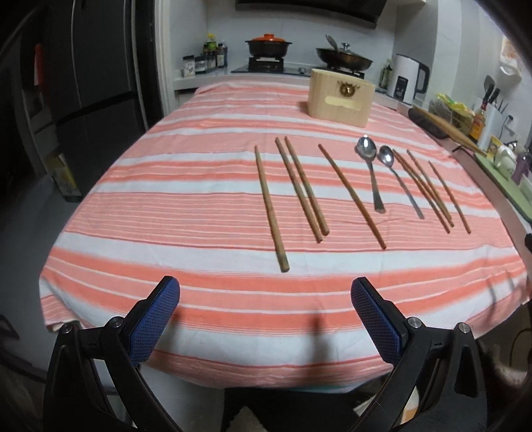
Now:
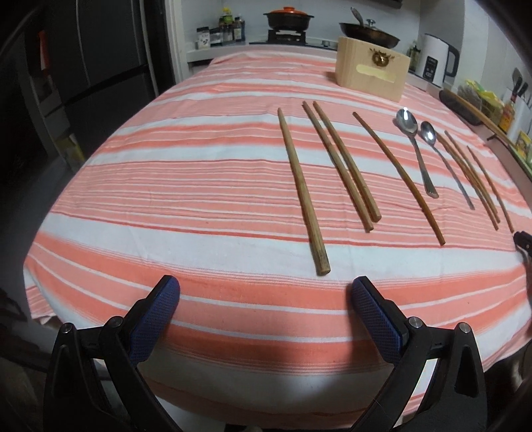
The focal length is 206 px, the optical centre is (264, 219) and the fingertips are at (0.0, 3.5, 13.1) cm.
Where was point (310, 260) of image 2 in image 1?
[276, 262]
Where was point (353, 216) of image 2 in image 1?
[308, 232]
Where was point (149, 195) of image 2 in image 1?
[158, 220]
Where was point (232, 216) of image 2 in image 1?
[222, 235]
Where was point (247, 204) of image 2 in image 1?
[232, 226]
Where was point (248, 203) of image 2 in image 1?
[233, 226]
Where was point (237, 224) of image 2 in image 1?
[226, 240]
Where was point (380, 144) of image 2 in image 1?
[338, 172]
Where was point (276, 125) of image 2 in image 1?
[253, 162]
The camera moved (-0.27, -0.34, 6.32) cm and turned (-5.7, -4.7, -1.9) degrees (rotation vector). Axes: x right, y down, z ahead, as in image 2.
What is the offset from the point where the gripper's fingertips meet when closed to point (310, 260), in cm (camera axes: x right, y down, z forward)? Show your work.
Match in image 1: (276, 262)
Lens distortion: too large to triangulate
Estimated depth ≈ 11.9 cm
Right of the camera = (x − centre x) × depth ÷ focal length = (310 − 264) × 11.9 ÷ 206 = 2.7 cm
Down from the camera = (y − centre y) × depth ÷ focal length = (260 − 219) × 11.9 ÷ 206 = 2.4 cm
Offset = (right, down, depth) − fingertips = (2.7, 2.4, 11.9) − (0.0, 3.5, 13.1) = (2.7, -1.1, -1.2) cm
Between the fingers? maybe
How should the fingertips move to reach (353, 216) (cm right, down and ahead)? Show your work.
Match in image 1: (308, 232)
Lens distortion: too large to triangulate
Estimated depth ≈ 14.0 cm
Right of the camera ≈ 6.6 cm
Down from the camera ≈ -0.3 cm
Offset = (right, down, depth) − fingertips = (6.6, -0.3, 14.0) − (0.0, 3.5, 13.1) = (6.6, -3.8, 0.9) cm
Between the fingers? no
